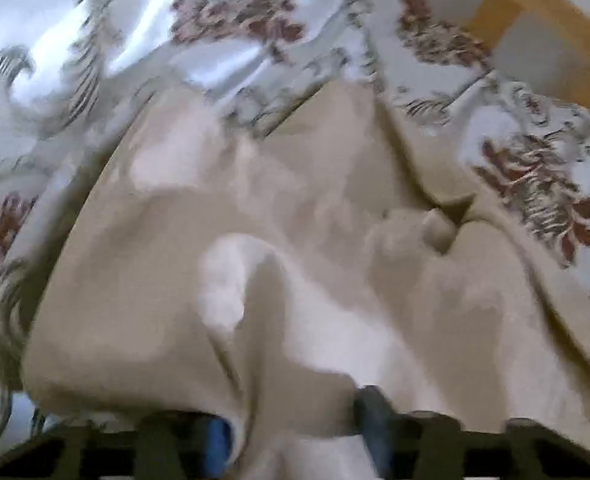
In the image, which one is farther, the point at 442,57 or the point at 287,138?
the point at 442,57

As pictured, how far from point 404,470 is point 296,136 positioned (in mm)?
228

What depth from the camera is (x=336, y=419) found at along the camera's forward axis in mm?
127

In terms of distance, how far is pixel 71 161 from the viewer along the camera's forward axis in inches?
7.34

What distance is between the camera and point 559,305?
0.243 metres

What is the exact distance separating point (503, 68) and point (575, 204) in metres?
0.248

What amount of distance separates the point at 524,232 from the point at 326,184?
13.3 cm

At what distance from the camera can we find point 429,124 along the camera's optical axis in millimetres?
379

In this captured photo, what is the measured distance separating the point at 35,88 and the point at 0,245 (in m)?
0.093

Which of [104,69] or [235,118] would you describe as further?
[235,118]

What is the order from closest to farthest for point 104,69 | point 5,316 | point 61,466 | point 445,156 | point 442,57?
point 61,466 < point 5,316 < point 104,69 < point 445,156 < point 442,57

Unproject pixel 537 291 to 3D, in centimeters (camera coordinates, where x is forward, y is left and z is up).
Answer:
(24.5, -14.7, -2.8)

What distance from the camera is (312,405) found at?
12.7 centimetres

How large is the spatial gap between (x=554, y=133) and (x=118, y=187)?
1.657ft

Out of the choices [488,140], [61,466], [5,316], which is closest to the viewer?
[61,466]

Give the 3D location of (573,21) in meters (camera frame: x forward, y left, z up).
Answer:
(0.483, -0.376, 0.311)

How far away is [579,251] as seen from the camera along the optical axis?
38.0cm

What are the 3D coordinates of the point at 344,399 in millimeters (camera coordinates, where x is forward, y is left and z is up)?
(130, -15, -48)

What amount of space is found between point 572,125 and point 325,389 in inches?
21.64

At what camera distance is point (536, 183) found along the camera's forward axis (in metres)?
0.396

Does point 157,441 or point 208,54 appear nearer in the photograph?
point 157,441

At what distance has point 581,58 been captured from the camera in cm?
51.2

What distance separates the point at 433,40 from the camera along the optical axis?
49.0 centimetres
